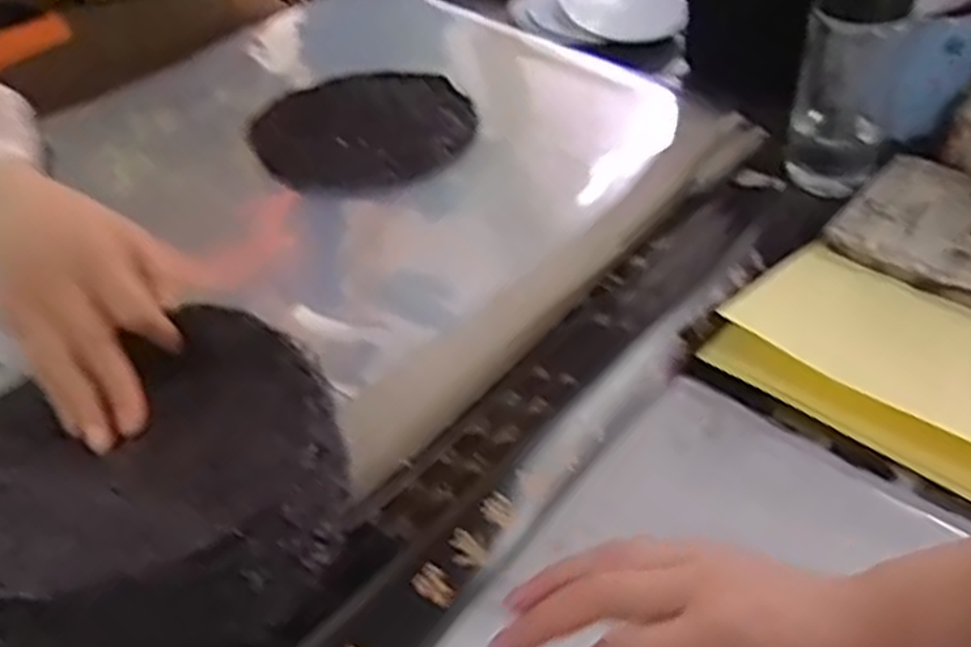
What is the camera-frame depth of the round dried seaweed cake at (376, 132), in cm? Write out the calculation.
Opposite edges: (253, 153), (475, 108)
Physical size across the view ≈ 20.8 cm
Apparent size = √((475 - 253)² + (153 - 108)²) = 227 px
Focal length ≈ 940 px
Distance from the camera = focal length × physical size / apparent size = 940 × 20.8 / 227 = 86.1 cm
